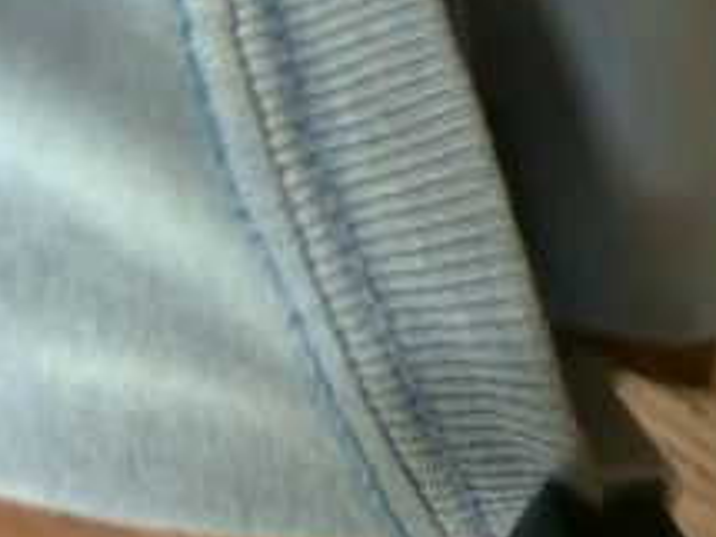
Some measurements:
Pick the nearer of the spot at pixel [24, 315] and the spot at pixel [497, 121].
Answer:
The spot at pixel [497, 121]
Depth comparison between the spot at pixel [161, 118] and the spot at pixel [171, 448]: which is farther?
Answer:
The spot at pixel [171, 448]
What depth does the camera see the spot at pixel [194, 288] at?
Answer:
16.2 centimeters
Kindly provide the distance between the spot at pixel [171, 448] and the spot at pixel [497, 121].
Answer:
7.5 centimeters
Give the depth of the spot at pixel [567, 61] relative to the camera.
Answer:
12.6 centimeters
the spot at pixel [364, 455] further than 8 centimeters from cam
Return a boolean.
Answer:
True
